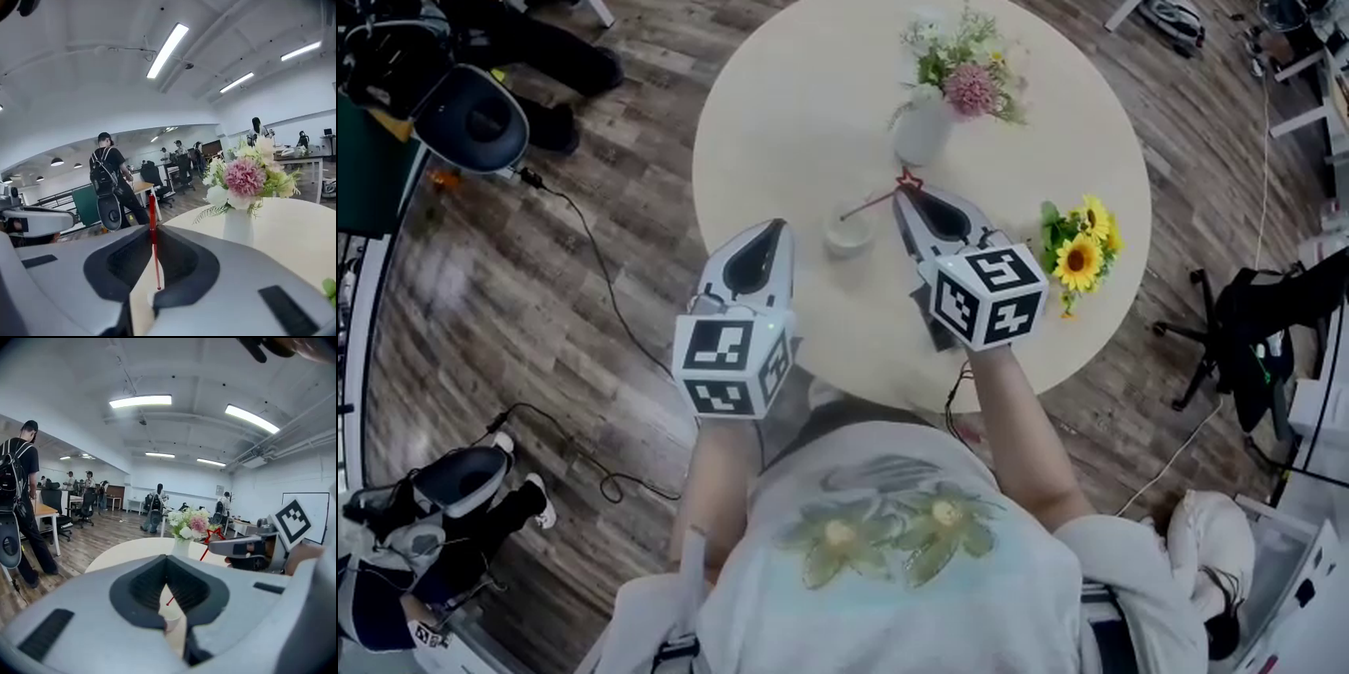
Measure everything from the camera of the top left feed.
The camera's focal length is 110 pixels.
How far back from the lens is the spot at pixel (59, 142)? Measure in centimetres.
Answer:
Around 170.5 centimetres
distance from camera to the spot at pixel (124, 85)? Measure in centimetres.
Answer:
Around 249.9 centimetres
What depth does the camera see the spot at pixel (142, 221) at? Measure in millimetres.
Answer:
Around 1430 millimetres
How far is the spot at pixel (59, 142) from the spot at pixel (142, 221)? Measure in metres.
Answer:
Around 2.436 metres
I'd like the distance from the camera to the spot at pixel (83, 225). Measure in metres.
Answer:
Around 1.830 metres
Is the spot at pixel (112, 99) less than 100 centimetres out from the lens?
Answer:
Nope
